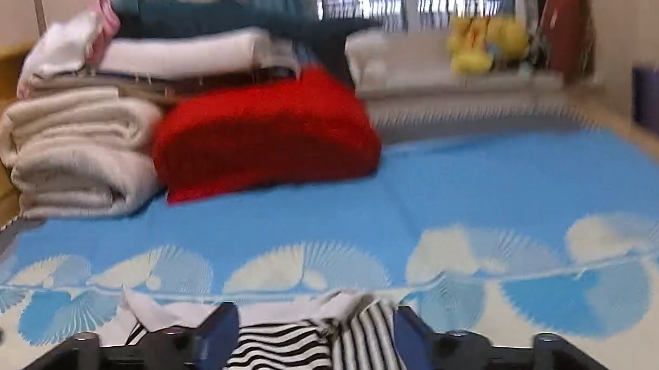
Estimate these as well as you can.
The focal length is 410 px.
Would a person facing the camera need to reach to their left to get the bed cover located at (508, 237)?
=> yes
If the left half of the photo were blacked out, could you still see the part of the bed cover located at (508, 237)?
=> yes
